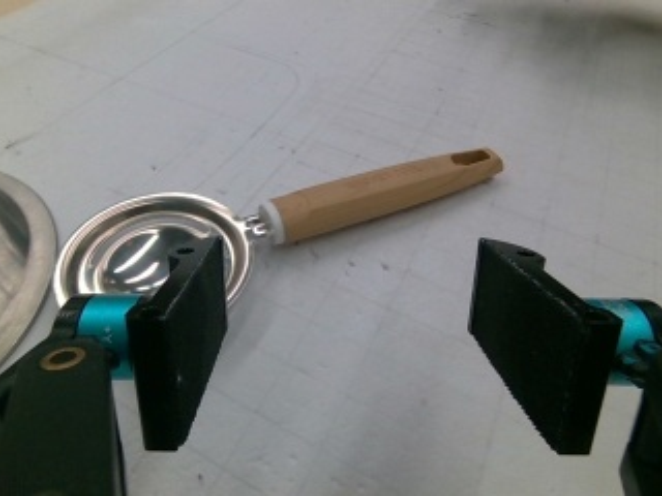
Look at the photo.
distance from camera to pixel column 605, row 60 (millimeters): 329
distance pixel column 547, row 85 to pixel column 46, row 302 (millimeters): 312
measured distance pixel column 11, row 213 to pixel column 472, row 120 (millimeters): 245
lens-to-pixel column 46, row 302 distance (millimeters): 167
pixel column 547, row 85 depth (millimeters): 300
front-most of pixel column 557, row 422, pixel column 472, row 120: pixel column 557, row 422
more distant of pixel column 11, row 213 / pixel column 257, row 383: pixel column 11, row 213
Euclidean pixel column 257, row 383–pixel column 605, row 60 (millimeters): 334
